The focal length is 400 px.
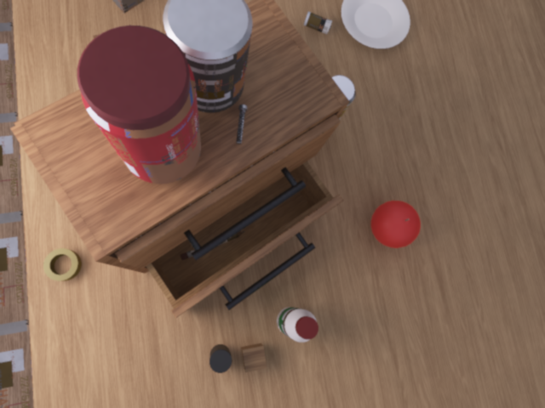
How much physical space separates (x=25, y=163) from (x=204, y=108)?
421 mm

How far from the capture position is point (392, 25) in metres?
0.820

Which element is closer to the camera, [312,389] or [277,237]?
[277,237]

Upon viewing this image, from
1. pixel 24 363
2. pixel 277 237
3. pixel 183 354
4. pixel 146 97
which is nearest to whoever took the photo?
pixel 146 97

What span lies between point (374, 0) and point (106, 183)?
0.690 m

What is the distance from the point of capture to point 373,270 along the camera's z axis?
0.710 metres

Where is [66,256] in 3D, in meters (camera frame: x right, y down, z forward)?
(-0.330, 0.084, 0.644)

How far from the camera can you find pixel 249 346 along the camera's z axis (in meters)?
0.645

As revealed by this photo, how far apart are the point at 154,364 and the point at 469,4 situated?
37.16 inches

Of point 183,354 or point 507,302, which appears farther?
point 507,302

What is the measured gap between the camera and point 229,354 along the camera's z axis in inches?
23.23

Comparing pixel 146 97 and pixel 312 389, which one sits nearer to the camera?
pixel 146 97

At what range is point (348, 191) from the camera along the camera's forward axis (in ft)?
2.411

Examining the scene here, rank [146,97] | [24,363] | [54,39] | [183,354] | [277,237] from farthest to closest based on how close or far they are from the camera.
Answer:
[24,363] > [54,39] > [183,354] > [277,237] > [146,97]

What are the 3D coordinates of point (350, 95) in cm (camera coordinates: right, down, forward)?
(12.1, -16.9, 62.5)

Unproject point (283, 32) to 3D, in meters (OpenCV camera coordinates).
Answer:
(0.012, -0.199, 0.465)

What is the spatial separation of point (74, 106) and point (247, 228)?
34.3 cm

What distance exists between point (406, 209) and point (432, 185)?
0.133m

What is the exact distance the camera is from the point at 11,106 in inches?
56.21

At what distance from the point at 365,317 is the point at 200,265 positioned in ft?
0.971

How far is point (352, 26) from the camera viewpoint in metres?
0.797

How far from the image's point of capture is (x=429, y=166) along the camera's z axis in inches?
30.28

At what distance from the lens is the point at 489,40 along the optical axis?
85.1 cm
